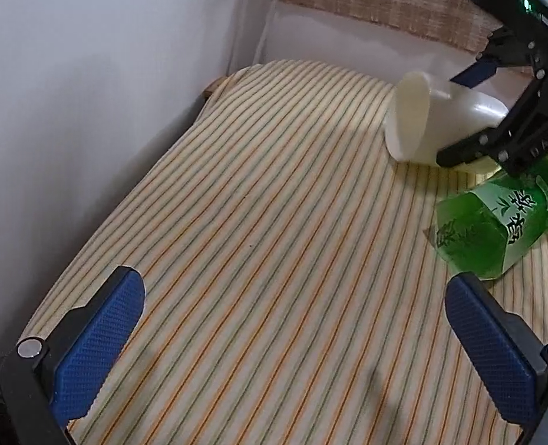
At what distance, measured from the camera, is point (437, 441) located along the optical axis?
14.8 centimetres

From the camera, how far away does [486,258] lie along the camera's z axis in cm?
19.4

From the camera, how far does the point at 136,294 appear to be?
10.8cm

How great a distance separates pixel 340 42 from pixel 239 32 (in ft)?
0.416

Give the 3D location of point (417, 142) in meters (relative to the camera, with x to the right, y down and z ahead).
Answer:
(0.105, -0.057, 0.247)

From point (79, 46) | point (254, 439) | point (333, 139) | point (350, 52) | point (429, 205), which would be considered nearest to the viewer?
point (254, 439)

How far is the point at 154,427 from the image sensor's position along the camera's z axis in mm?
149

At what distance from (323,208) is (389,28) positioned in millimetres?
266

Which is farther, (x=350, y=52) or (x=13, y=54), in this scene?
(x=350, y=52)

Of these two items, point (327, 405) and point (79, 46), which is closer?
point (327, 405)

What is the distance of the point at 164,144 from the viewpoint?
35.2cm

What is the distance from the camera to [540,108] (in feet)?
0.531

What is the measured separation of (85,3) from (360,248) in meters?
0.245

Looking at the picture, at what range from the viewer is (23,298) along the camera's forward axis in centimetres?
22.7

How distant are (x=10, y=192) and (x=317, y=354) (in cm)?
21.1

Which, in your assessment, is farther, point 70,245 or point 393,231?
point 70,245

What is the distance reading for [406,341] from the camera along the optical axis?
0.188 metres

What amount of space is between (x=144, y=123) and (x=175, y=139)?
0.208ft

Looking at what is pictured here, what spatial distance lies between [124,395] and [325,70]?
0.391 meters

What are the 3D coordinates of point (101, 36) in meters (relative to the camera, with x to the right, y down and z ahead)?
(-0.126, -0.127, 0.213)

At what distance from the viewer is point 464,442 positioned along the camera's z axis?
14.6cm

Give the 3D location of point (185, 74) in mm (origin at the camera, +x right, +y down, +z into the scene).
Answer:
(-91, -147, 336)

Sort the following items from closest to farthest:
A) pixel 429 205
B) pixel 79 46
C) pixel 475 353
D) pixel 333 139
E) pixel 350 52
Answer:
pixel 475 353 → pixel 79 46 → pixel 429 205 → pixel 333 139 → pixel 350 52
